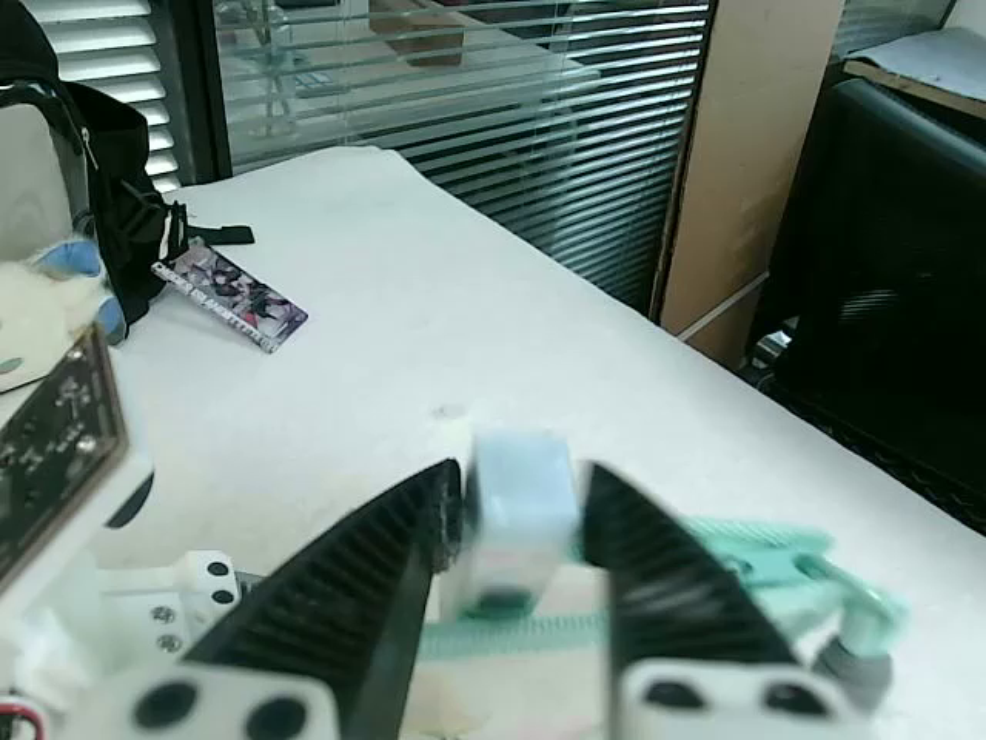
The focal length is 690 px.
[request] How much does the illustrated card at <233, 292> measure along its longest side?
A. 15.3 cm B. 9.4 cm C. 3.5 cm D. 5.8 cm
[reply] B. 9.4 cm
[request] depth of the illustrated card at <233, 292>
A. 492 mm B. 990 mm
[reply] A. 492 mm
